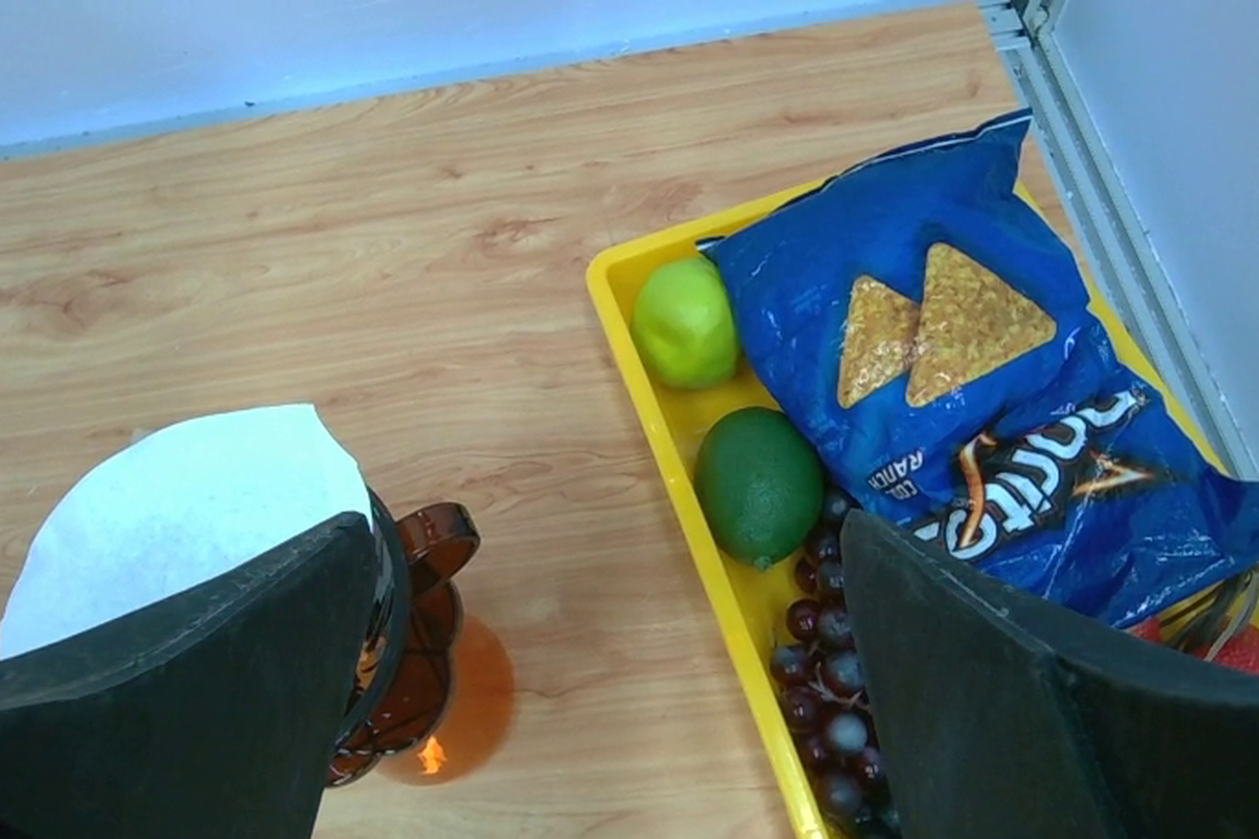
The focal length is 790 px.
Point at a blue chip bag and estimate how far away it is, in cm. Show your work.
Location: (928, 348)
Opposite edges: (836, 177), (1174, 602)
Apparent size = sqrt((1174 - 836)^2 + (602 - 177)^2) = 543 px
True size: about 24.0 cm
Distance = focal length * true size / apparent size = 790 * 24.0 / 543 = 34.9 cm
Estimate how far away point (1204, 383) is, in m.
0.489
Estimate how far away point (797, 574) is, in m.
0.122
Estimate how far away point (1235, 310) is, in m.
0.467
